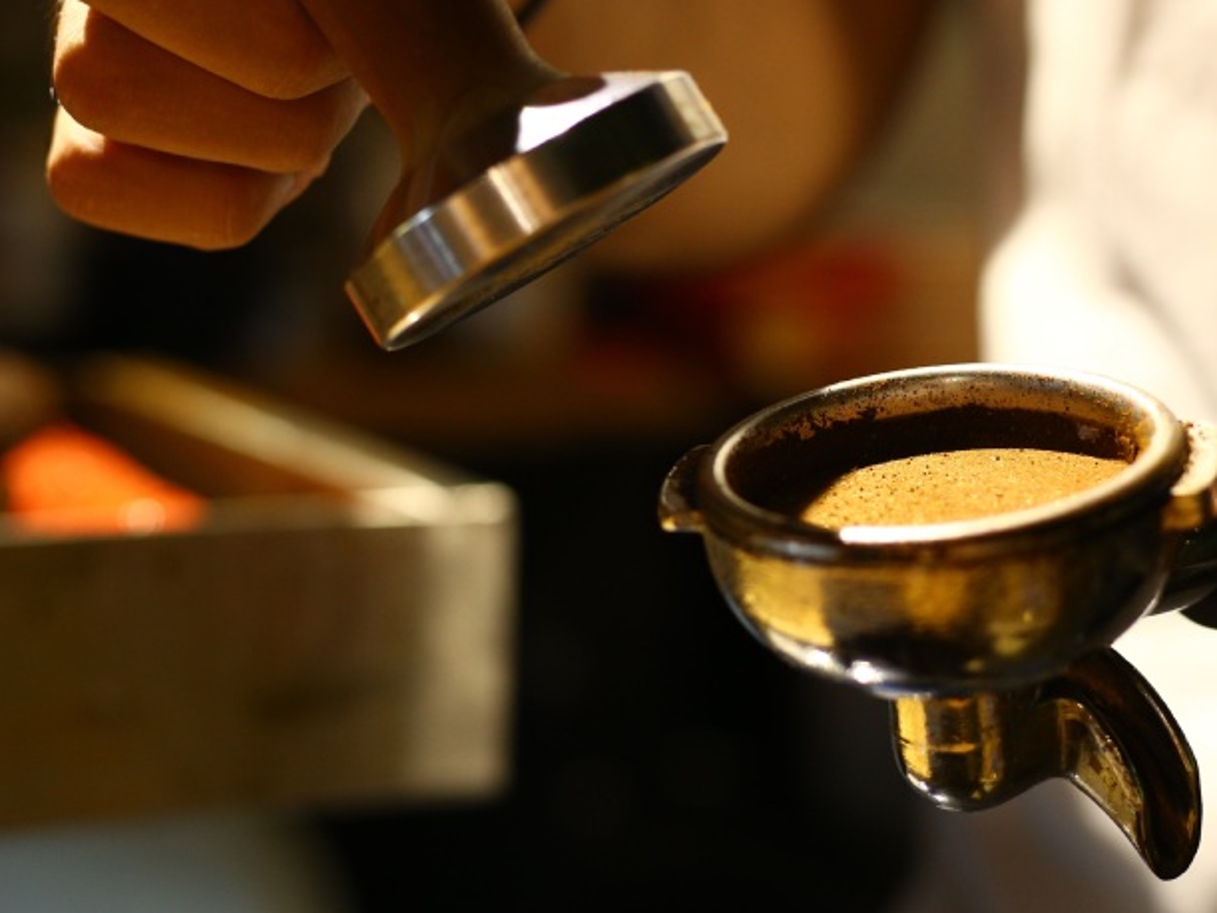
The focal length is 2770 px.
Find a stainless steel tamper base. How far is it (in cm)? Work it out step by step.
Position in the image: (534, 204)
Edge pixels: (363, 315), (702, 96)
Apparent span = √((702 - 363)² + (315 - 96)²) = 404 px
Physical span ≈ 5.7 cm
Distance from the camera = focal length · physical span / apparent span = 2770 · 5.7 / 404 = 39.1 cm
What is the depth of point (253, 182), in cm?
50.3
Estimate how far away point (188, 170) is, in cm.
50.0
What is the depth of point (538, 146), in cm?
38.8
